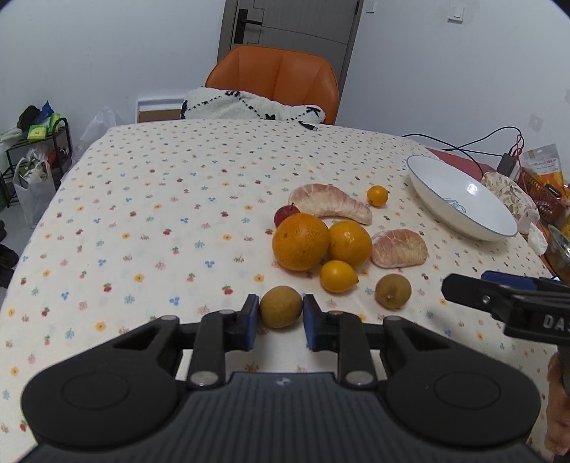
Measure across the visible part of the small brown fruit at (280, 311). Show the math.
Real size ≈ 2.6 cm
Endpoints: (279, 285), (282, 328)
Apparent size = sqrt((282 - 279)^2 + (328 - 285)^2) = 43 px
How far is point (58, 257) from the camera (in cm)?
16.6
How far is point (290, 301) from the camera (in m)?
0.149
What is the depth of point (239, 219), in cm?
24.5
